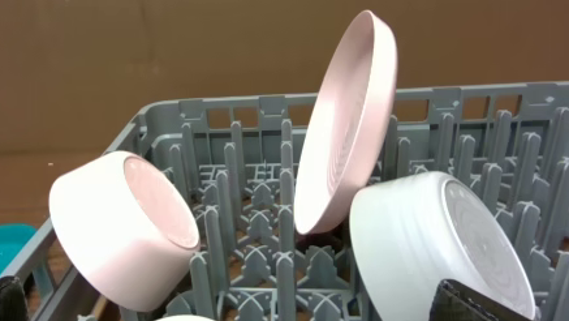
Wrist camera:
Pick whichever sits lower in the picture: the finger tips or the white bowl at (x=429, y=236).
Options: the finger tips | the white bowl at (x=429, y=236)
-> the finger tips
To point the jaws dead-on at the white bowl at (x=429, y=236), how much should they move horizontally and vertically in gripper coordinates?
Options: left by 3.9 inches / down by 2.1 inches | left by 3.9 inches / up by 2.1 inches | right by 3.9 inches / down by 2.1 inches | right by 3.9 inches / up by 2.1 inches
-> right by 3.9 inches / down by 2.1 inches
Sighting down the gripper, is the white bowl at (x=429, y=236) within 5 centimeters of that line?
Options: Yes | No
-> No
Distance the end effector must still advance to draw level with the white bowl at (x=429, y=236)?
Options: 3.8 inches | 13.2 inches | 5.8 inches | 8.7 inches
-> 3.8 inches
